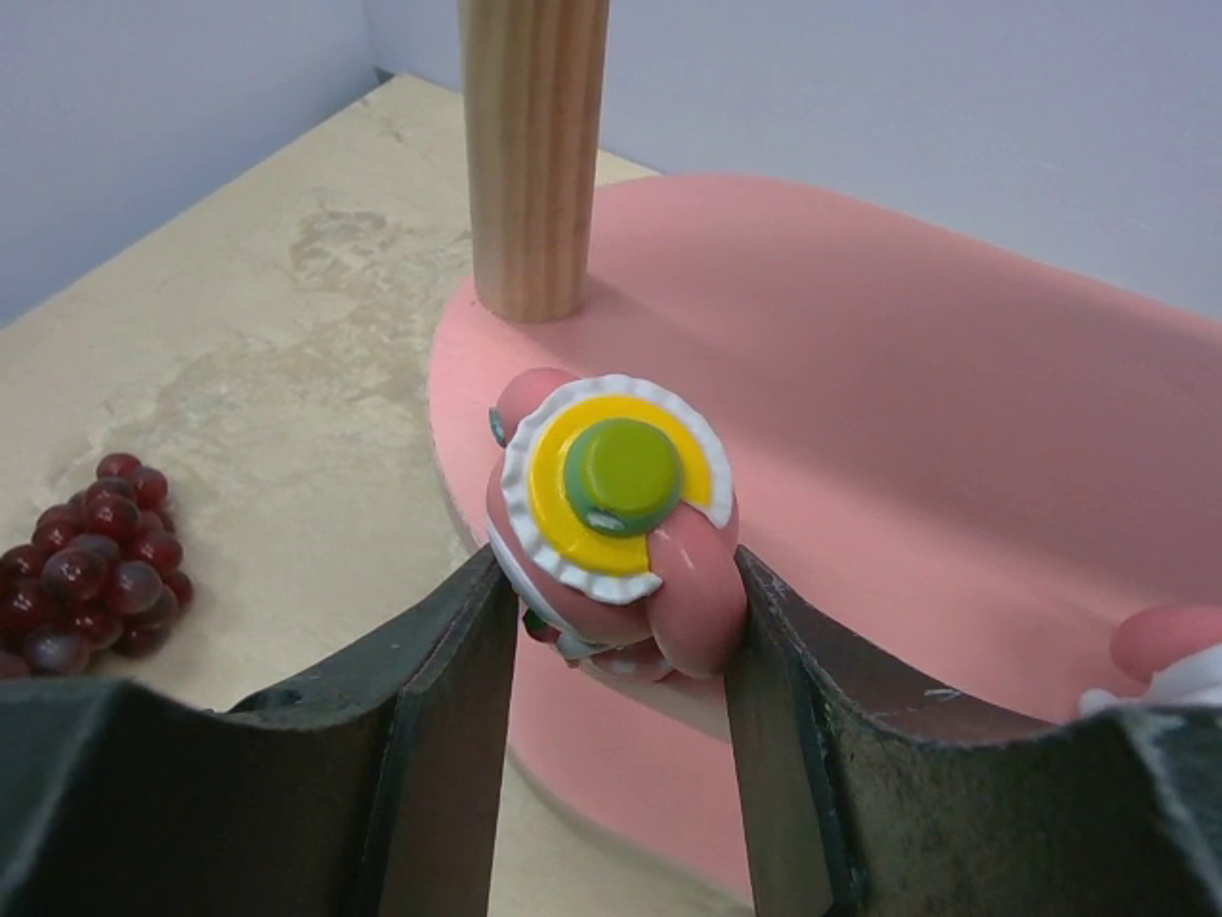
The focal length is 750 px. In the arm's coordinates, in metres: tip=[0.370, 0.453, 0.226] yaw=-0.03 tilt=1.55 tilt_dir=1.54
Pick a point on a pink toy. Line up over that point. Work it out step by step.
Pink toy: at (659, 619)
Spot straight below the gripper: (619, 560)
Gap right in the image: about 0.004 m
Gap up in the image: about -0.029 m
Image right, in the arm's axes = (cos(yaw), sin(yaw)) = (cos(-0.03), sin(-0.03)) = (1.000, -0.030)
Image up, in the arm's axes = (-sin(yaw), cos(yaw)) = (0.030, 1.000)
Move = gap right * image right + gap up * image up = 0.004 * (1.000, -0.030) + (-0.029) * (0.030, 1.000) = (0.003, -0.029) m
Goal = tip + move = (0.370, 0.453) + (0.003, -0.029) = (0.373, 0.424) m
Distance to move = sqrt(0.003^2 + (-0.029)^2) = 0.029 m
Lined up before moving (within 0.02 m)? 0.029 >= 0.02, so no
